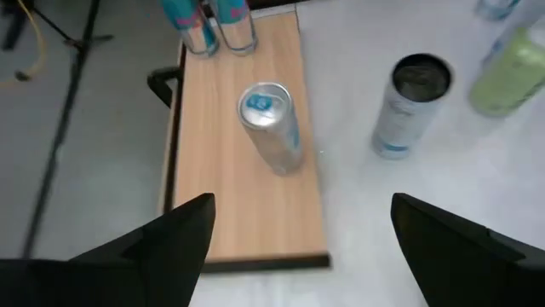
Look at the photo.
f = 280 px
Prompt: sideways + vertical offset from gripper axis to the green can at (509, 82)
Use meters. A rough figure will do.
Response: Shift 0.27 m right and 0.03 m up.

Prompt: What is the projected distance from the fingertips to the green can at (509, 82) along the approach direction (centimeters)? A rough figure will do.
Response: Close to 24 cm.

